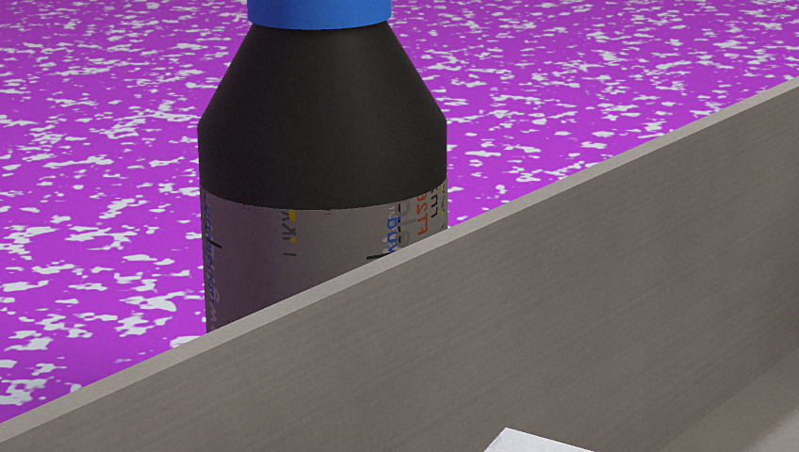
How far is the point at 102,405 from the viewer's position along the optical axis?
0.23 metres

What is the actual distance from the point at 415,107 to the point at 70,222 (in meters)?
0.25

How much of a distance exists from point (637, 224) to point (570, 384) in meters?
0.04

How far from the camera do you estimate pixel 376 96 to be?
0.34m

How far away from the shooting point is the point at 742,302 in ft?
1.33

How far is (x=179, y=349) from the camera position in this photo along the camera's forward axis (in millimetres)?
248

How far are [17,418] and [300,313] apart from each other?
0.179 feet

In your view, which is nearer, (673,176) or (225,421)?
(225,421)

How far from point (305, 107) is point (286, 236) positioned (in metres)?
0.03

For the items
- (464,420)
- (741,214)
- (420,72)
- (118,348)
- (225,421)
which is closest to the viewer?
(225,421)

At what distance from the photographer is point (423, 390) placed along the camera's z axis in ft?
0.97

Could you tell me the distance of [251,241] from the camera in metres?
0.34

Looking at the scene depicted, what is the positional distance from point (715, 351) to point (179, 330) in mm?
153

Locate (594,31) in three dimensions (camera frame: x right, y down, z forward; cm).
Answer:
(10.2, -10.2, 88.7)

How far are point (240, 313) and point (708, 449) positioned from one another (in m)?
0.11

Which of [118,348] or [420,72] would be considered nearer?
[118,348]

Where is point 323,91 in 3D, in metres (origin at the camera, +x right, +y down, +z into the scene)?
(-0.015, -0.027, 0.335)

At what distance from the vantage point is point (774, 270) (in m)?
0.42

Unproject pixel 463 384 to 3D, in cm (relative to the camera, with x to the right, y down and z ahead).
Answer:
(1.2, 2.9, 30.8)

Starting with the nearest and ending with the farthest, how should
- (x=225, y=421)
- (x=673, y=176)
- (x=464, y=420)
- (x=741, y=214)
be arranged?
(x=225, y=421), (x=464, y=420), (x=673, y=176), (x=741, y=214)

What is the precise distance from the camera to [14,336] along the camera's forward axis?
465mm

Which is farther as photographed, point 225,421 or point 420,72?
point 420,72

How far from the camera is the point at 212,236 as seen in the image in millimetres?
350
